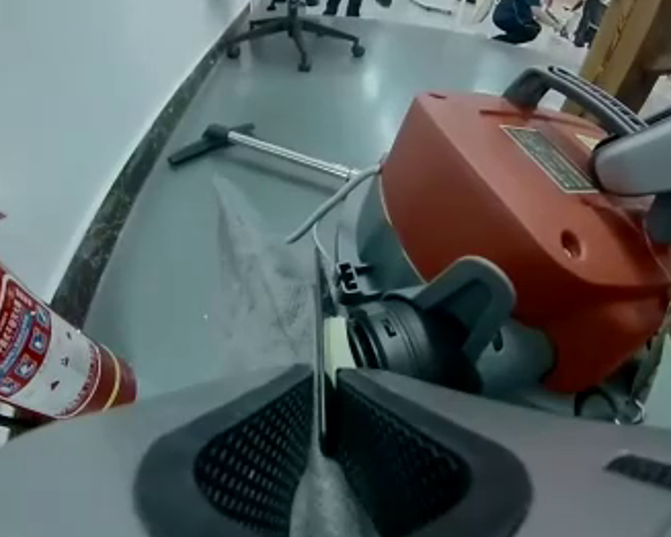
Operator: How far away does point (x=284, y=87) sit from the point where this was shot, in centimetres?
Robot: approx. 105.9 cm
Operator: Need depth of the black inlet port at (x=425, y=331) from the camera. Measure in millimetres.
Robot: approx. 128 mm
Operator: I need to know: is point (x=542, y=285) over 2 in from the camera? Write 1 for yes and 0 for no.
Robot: 1
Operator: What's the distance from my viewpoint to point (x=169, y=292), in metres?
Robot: approx. 0.534 m
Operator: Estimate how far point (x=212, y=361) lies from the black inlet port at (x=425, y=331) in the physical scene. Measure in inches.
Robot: approx. 17.3 in
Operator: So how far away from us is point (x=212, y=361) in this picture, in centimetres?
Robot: approx. 47.7 cm
